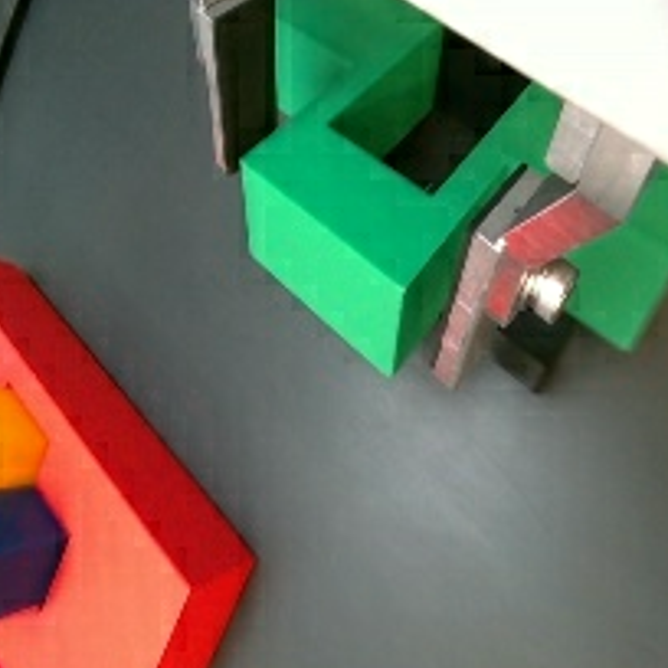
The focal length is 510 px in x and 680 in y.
Prompt: How do pixel 312,293 and pixel 40,145 compare, which is closer to the camera? Reply in plain English.
Response: Between pixel 312,293 and pixel 40,145, the one more in the foreground is pixel 312,293.

Prompt: How do pixel 460,574 and pixel 168,178 compare, which is closer to the camera? Reply in plain English.
Response: Between pixel 460,574 and pixel 168,178, the one more in the foreground is pixel 460,574.

Prompt: How do pixel 83,116 and pixel 348,466 compare, which is closer to the camera? Reply in plain English.
Response: Between pixel 83,116 and pixel 348,466, the one more in the foreground is pixel 348,466.

Prompt: Along the viewing direction, how far away is pixel 489,250? Reply in plain English.
Response: The estimated depth of pixel 489,250 from the camera is 11.2 centimeters.

Prompt: Report the point-to-point distance between pixel 489,250 and pixel 83,116. Reply in plain English.
Response: The 3D distance between pixel 489,250 and pixel 83,116 comes to 30.6 centimeters.

Prompt: Give an estimate of the distance between pixel 460,574 and pixel 312,293. Reply in plain English.
Response: Between pixel 460,574 and pixel 312,293, the distance is 11.3 centimeters.

